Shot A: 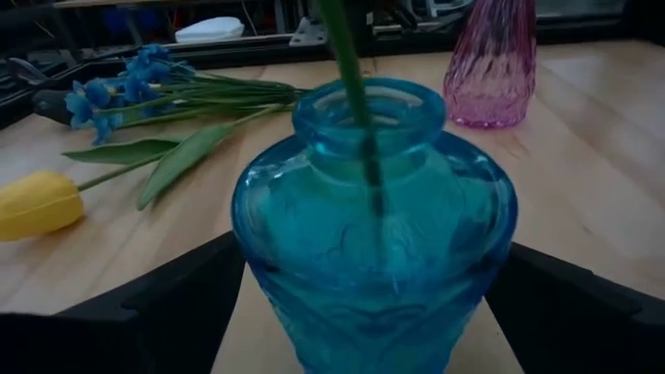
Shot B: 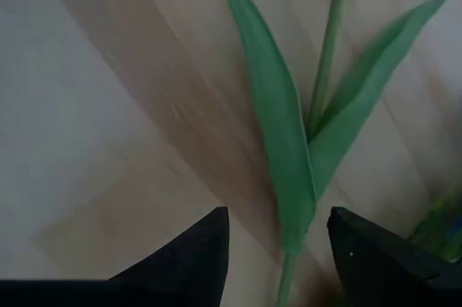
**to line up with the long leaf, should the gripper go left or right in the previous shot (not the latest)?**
Left.

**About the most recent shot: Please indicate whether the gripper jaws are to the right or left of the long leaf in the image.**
Left.

